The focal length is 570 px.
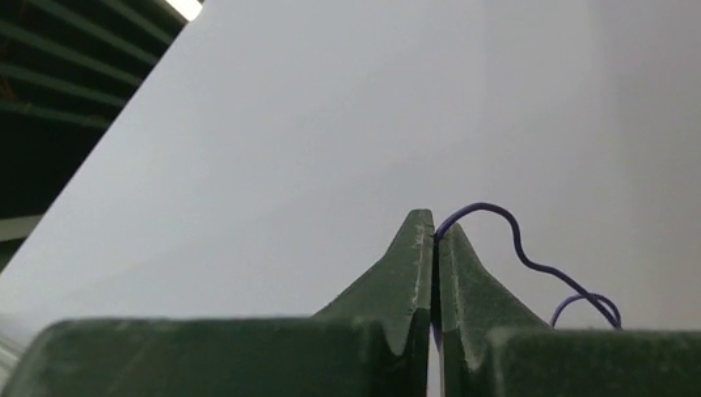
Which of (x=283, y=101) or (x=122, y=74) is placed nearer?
(x=283, y=101)

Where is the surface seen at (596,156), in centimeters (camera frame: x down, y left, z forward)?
(-5.7, -34.2, 74.5)

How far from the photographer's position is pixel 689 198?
74.3cm

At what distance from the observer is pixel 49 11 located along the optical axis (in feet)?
8.250

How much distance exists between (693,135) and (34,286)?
0.895 metres

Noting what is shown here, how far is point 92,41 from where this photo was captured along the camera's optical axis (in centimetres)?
291.6

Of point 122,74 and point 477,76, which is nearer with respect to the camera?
point 477,76

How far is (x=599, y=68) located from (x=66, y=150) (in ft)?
10.144

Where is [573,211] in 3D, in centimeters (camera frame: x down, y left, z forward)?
(1.9, -30.7, 74.9)

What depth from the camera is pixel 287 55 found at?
75.2 centimetres

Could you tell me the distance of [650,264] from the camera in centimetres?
74.8

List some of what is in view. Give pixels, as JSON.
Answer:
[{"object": "purple cable", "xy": [480, 207]}]

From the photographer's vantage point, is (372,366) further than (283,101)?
No

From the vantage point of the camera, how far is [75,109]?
3092 millimetres

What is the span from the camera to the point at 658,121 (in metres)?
0.740

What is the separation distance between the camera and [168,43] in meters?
3.382

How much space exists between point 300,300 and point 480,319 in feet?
2.278

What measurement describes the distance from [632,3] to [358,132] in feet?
1.410
